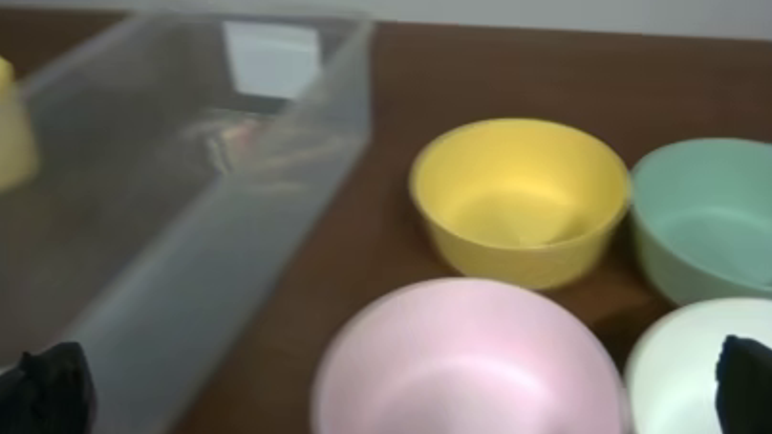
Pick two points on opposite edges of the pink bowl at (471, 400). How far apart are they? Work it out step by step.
Actual size ~ 12.3 cm
Opposite edges: (314, 387), (621, 387)
Size in pixels = 621 - 314 = 307 px
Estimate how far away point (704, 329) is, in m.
0.271
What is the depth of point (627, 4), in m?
0.588
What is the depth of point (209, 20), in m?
0.481
